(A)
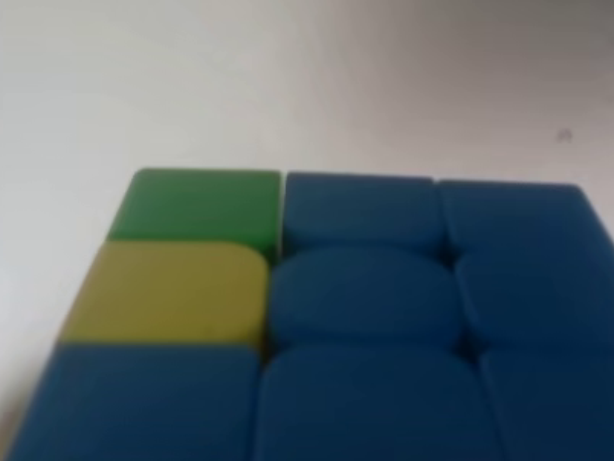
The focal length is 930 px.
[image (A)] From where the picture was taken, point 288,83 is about 16.6 cm away.
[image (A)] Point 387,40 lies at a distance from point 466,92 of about 1.7 cm.
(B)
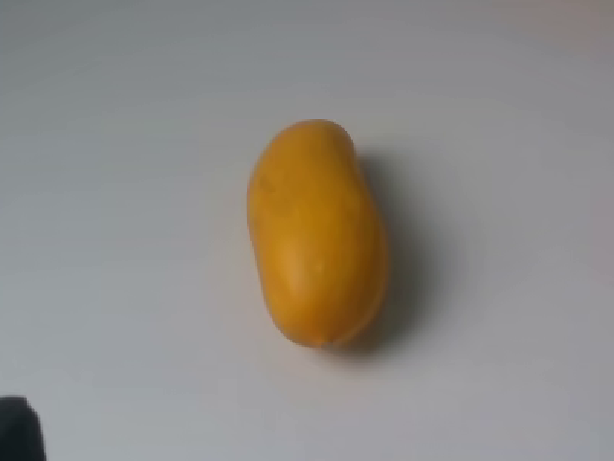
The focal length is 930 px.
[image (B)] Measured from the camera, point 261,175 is 43.3 cm away.
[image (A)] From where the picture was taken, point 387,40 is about 16.2 cm away.
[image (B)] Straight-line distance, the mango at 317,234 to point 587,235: 14.4 cm.
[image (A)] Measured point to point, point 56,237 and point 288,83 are 5.7 cm apart.
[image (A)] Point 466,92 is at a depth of 16.5 cm.
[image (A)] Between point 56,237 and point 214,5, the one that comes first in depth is point 214,5.
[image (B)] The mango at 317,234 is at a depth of 39.5 cm.
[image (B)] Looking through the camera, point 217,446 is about 40.1 cm away.
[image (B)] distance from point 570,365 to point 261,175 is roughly 16.2 cm
